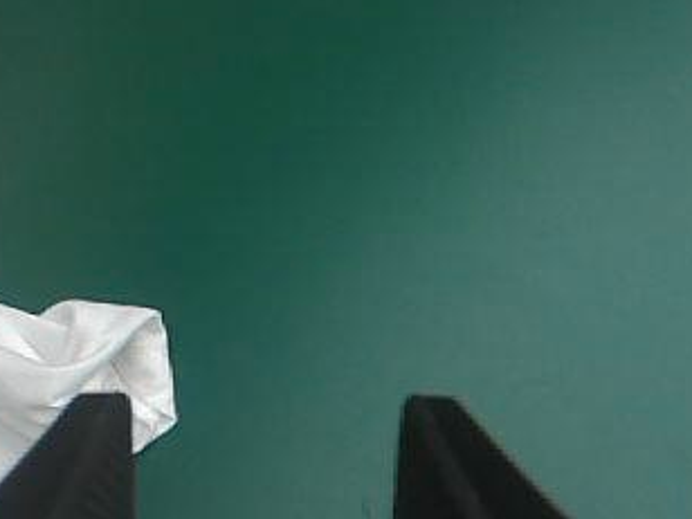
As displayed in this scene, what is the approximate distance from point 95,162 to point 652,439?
295 mm

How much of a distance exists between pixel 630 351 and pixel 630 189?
3.30 inches

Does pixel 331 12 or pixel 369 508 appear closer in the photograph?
pixel 369 508

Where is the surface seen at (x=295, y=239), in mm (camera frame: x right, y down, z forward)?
(-25, -10, 541)

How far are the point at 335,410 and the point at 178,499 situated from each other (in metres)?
0.079

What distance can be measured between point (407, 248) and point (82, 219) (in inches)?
6.39

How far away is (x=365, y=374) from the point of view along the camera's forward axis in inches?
20.08

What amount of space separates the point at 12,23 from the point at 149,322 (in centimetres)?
20.8

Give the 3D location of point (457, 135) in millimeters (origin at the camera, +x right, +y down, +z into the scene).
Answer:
(56, -63, 567)

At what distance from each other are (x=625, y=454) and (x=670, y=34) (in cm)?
22.9

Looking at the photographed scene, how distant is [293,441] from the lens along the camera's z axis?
0.497 meters

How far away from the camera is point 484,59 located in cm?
58.8

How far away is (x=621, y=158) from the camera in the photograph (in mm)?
559

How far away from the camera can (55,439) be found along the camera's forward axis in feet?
0.345

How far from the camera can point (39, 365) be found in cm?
48.2

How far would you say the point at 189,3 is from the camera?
2.001ft

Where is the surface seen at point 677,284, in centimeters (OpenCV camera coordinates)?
(15.1, 1.1, 52.8)

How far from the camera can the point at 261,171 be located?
0.559m

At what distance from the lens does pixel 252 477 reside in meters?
0.490
